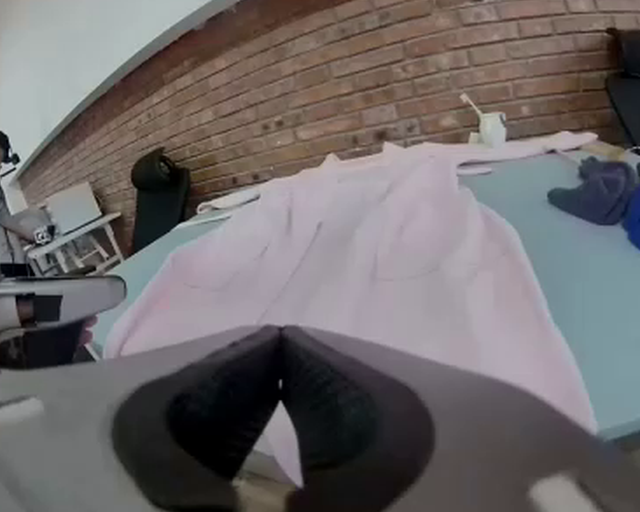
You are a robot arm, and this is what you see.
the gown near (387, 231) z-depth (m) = 0.374
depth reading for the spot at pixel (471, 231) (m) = 0.322
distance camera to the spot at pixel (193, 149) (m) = 1.002
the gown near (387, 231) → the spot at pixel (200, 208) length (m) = 0.641
